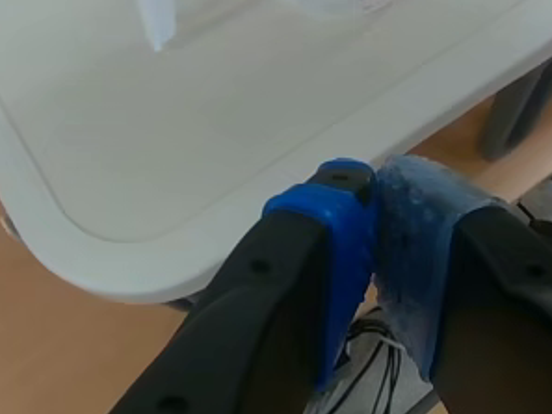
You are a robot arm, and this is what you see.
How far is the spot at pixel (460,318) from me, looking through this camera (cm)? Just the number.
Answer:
10.5
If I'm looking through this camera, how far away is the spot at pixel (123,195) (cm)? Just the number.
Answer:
31.7
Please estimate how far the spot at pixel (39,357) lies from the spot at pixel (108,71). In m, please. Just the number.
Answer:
0.280
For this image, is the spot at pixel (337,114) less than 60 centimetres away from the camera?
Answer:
yes
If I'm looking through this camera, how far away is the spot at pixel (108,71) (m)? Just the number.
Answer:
0.333
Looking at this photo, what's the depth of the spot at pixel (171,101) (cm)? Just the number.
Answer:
32.8
